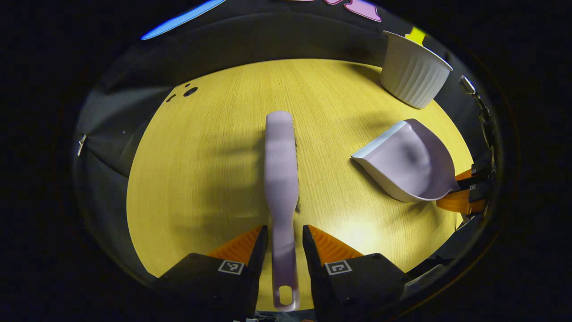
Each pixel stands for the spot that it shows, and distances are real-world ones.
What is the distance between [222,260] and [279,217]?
2.73 inches

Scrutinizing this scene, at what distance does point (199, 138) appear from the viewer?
8.99 inches

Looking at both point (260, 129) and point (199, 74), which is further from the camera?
point (199, 74)

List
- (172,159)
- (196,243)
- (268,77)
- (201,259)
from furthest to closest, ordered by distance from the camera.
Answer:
(268,77), (172,159), (196,243), (201,259)

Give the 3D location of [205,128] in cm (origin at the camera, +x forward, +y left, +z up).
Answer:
(23.9, 15.6, 7.8)

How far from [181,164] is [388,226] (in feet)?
1.167

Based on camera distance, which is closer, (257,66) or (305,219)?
(305,219)

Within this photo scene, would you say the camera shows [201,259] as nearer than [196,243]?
Yes

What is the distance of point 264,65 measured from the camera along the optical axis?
0.351m

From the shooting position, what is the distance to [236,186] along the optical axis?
0.188m

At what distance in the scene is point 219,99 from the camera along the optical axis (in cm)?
28.1

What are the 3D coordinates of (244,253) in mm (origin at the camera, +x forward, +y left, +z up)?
(89, 33, -82)

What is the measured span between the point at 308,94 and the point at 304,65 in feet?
0.655

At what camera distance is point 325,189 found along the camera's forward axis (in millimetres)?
184

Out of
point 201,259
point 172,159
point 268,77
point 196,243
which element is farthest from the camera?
point 268,77

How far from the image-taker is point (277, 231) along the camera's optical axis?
12.1 cm

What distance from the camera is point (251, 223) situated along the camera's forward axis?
0.541ft

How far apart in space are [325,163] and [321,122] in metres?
0.090

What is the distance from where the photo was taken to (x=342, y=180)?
18.7 centimetres

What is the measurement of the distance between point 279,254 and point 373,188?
16.4cm

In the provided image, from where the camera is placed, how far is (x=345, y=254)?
3.34 inches

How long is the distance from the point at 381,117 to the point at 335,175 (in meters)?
0.199

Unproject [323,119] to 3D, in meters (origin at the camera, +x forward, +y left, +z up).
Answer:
(0.239, -0.069, 0.091)
